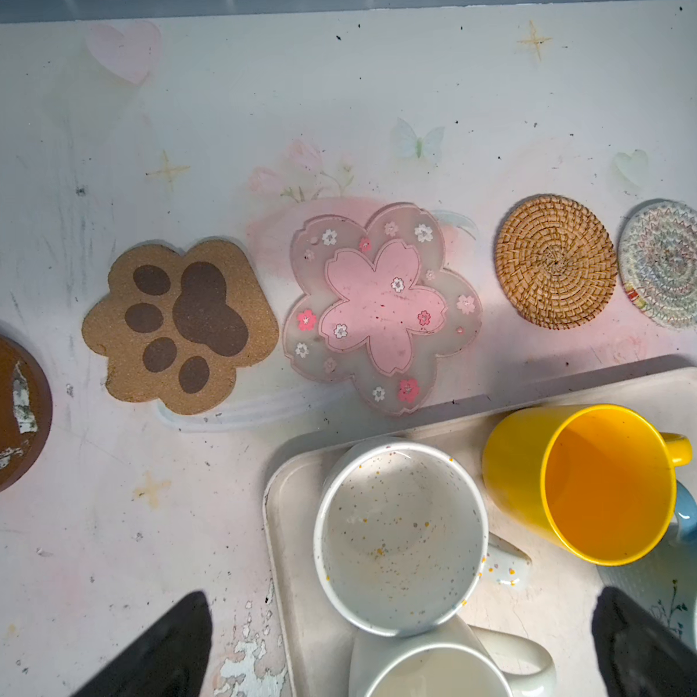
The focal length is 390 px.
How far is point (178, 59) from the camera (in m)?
0.299
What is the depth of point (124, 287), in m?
0.276
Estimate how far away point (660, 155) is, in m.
0.356
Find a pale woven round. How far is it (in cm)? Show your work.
Position in the image: (556, 255)
Opposite edges: (525, 201), (586, 322)
Size in the image = sqrt((586 - 525)**2 + (322 - 201)**2) = 136 px
True size ~ 10.8 cm
Distance from the camera = focal length * true size / size in the image = 390 * 10.8 / 136 = 31.0 cm
